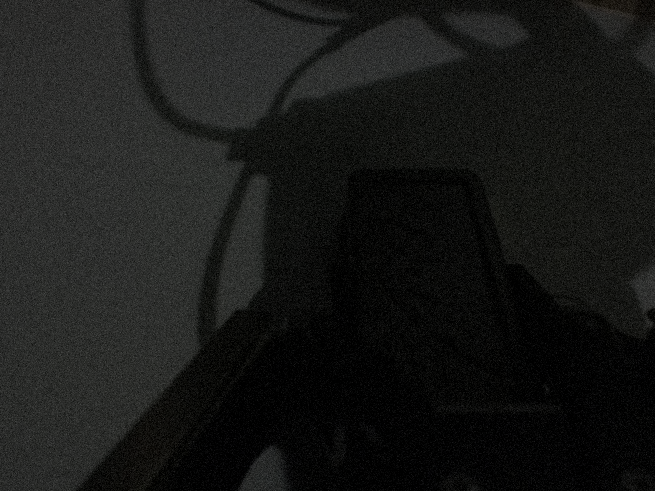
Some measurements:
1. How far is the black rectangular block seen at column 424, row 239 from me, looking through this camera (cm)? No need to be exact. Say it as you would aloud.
Fifteen centimetres
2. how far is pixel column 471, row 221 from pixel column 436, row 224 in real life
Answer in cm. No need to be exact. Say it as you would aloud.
One centimetre
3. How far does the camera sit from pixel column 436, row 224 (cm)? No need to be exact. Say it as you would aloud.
Sixteen centimetres
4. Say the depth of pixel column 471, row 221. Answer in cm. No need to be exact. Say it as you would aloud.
Sixteen centimetres
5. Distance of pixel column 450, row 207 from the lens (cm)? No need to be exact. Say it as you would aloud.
Sixteen centimetres
